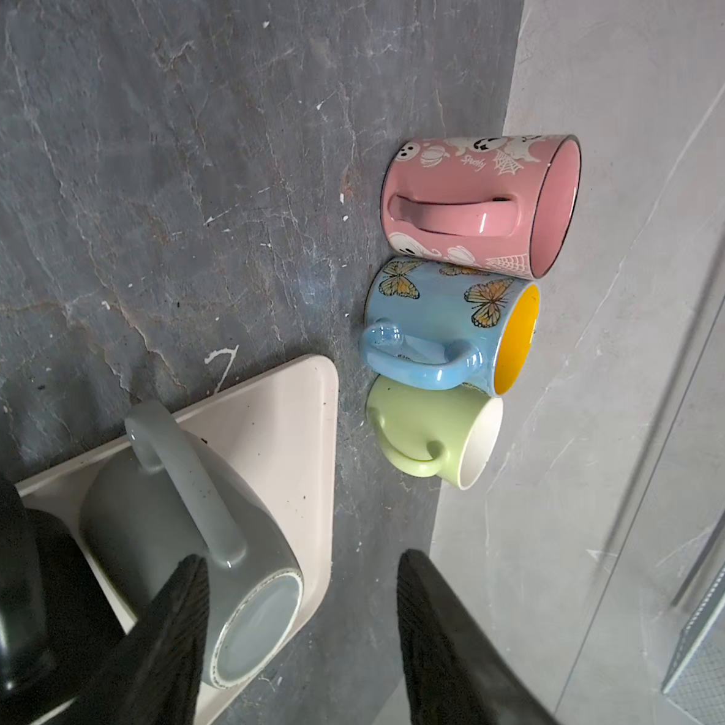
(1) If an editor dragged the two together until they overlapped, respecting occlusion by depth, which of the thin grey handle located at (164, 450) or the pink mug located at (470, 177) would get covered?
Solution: the pink mug
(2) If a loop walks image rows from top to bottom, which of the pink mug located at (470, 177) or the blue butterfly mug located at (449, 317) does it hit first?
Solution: the pink mug
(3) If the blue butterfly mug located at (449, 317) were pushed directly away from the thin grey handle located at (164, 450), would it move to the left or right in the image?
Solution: right
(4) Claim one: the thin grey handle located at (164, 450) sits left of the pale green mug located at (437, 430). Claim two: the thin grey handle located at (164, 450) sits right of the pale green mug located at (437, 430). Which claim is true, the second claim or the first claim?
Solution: the first claim
